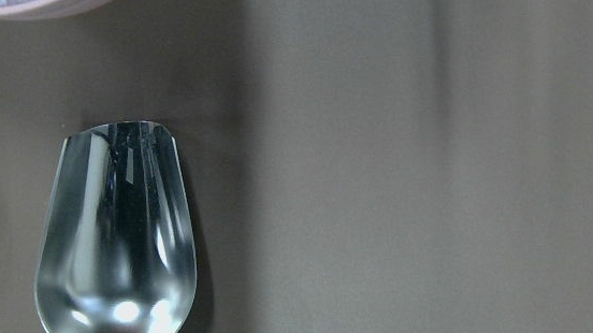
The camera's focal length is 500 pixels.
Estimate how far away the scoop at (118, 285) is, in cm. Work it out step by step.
Physical size ≈ 9.5 cm
Opposite edges: (35, 285), (194, 285)
Apparent size = 194 − 35 = 159 px
Distance from the camera = focal length × physical size / apparent size = 500 × 9.5 / 159 = 29.9 cm
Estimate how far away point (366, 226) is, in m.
0.33
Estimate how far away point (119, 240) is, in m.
0.31
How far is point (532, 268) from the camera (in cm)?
32.5
